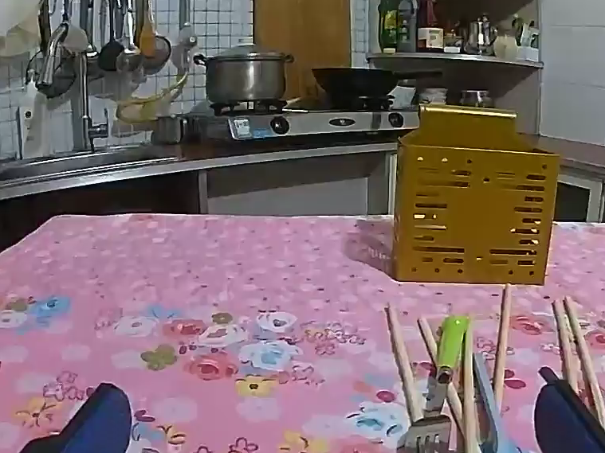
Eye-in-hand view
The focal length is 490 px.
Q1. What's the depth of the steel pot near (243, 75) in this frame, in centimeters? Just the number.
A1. 135.5

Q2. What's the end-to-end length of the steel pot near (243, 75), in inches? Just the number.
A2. 9.4

